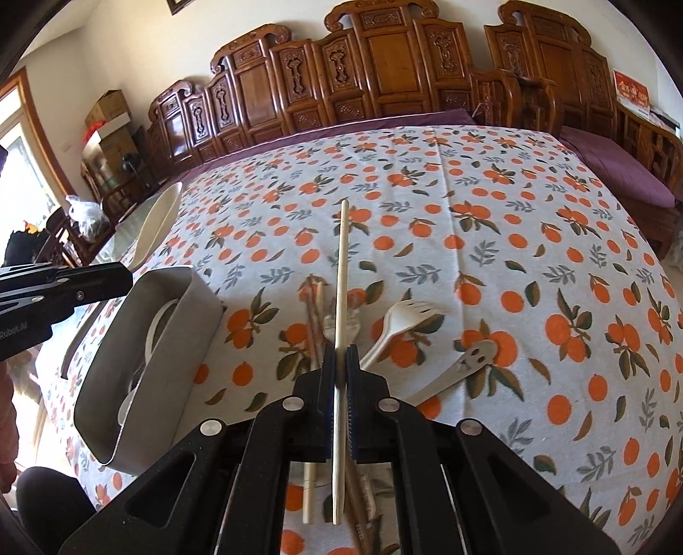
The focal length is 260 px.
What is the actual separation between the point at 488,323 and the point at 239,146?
1.538 m

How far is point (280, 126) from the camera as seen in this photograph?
1144 millimetres

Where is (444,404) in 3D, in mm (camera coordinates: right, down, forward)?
(66, 73, 145)

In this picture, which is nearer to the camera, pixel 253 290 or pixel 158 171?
pixel 253 290

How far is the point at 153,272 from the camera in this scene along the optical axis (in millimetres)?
251

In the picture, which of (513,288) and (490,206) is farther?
(490,206)

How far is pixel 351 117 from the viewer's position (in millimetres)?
1033

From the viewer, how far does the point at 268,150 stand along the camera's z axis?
3.407 feet

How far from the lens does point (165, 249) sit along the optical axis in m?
0.402

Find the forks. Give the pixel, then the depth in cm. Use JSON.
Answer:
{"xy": [401, 324], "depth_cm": 16.8}

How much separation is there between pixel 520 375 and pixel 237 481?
173 millimetres

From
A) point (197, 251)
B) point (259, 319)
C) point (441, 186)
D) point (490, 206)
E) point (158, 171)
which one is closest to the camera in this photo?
point (259, 319)

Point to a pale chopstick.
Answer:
(341,299)

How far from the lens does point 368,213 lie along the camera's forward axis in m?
0.296

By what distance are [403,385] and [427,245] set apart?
5.42 inches

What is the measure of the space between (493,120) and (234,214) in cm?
81.5

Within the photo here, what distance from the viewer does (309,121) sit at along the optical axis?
1093 millimetres

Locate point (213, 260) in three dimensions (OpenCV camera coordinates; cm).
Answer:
(-16.9, -3.7, 32.2)

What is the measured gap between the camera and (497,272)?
0.198 m
